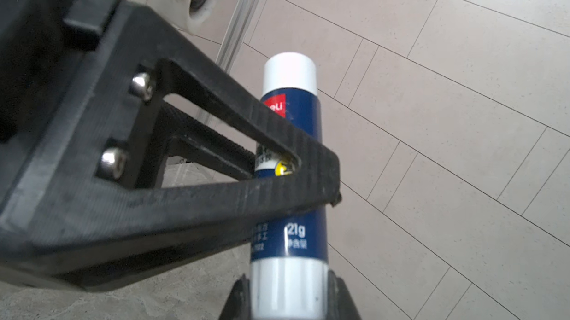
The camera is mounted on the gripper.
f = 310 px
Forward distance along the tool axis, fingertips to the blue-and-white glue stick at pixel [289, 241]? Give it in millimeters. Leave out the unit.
6
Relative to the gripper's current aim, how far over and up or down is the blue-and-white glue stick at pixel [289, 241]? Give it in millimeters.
right 1; up 16
